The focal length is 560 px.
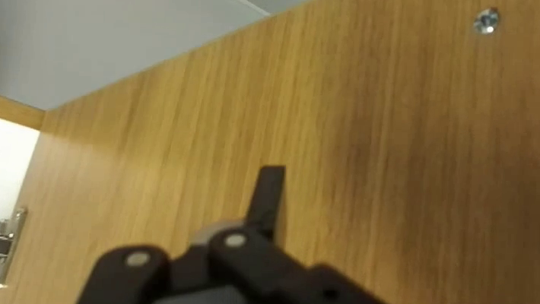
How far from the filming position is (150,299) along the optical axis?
105 mm

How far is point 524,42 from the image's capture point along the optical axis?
0.13 meters

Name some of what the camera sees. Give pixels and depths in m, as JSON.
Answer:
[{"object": "open cabinet door", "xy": [398, 84], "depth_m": 0.166}]

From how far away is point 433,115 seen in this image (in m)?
0.15

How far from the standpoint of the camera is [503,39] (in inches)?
5.49

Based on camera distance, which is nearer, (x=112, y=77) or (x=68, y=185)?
(x=68, y=185)

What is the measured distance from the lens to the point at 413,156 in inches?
6.11

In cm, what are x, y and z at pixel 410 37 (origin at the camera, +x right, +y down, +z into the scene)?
(4.3, -3.5, 16.6)

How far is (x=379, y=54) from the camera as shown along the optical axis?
0.18 metres

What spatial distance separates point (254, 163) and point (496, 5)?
0.11 m

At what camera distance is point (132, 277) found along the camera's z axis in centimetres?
10.7

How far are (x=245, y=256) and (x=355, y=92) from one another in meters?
0.09

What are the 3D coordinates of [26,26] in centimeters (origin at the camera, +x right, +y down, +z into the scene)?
(-34.0, -17.8, 81.2)

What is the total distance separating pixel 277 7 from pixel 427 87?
3.203ft

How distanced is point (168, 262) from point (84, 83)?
79.0cm

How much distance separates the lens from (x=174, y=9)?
0.96 metres

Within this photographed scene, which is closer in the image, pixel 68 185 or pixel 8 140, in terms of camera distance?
pixel 68 185

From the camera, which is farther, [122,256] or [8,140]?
[8,140]
